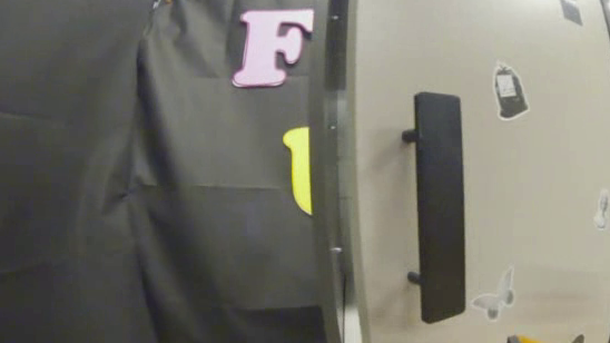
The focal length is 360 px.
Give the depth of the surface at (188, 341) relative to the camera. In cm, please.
approximately 95.8 centimetres
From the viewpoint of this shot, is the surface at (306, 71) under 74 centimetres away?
no
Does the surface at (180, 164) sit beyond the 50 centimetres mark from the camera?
yes
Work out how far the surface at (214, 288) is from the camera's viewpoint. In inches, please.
approximately 38.1 inches
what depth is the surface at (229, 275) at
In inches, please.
approximately 38.3 inches
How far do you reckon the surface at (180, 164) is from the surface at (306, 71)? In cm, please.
approximately 50.2 centimetres
